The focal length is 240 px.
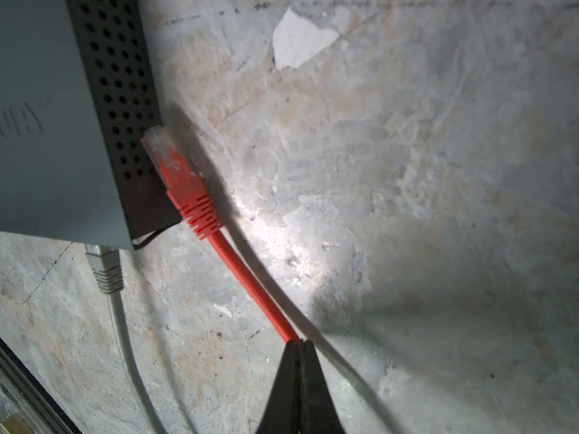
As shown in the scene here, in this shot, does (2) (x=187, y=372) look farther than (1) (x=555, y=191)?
Yes

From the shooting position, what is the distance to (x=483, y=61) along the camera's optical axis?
2.31 inches

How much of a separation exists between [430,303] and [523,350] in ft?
0.094

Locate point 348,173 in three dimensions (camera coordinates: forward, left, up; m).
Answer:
(0.080, -0.020, 0.014)

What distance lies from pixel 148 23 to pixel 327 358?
14.5 cm

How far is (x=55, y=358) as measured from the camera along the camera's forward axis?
23.8cm

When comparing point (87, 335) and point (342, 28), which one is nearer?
point (342, 28)

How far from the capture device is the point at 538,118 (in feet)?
0.189

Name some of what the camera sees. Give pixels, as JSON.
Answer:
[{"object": "red cable", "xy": [252, 286]}, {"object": "thin grey cable", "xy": [108, 275]}]

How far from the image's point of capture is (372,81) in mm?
70

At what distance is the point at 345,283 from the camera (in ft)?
0.302

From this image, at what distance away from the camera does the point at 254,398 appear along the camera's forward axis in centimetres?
6.6

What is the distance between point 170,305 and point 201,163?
83 millimetres

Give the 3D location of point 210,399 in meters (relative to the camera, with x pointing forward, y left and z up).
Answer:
(0.152, 0.047, -0.104)

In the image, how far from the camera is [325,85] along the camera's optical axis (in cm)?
7.5

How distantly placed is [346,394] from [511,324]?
6.9 centimetres

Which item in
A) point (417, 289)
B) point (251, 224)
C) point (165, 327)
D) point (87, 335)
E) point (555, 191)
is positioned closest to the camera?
point (555, 191)

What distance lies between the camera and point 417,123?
68 millimetres
